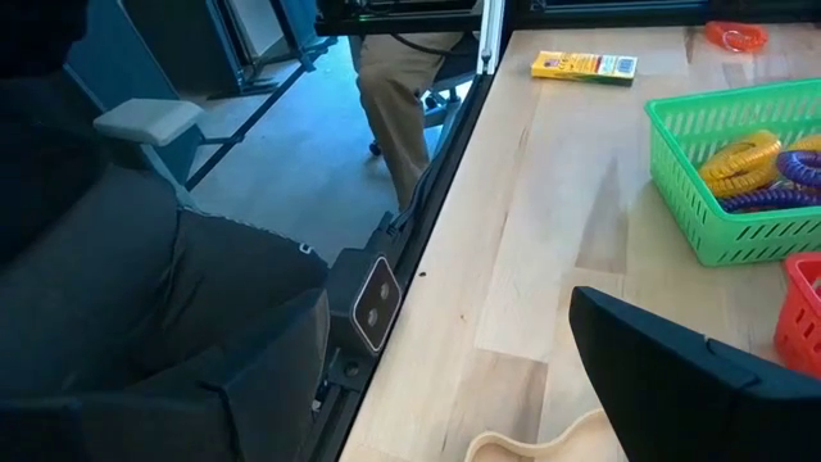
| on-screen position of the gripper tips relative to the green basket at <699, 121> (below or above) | Below. |
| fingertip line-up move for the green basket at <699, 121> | Right by 18 cm, then up by 3 cm. |
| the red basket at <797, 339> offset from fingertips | Right by 16 cm, then down by 6 cm, then forward by 6 cm. |
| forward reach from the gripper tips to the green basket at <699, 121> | 19 cm. |
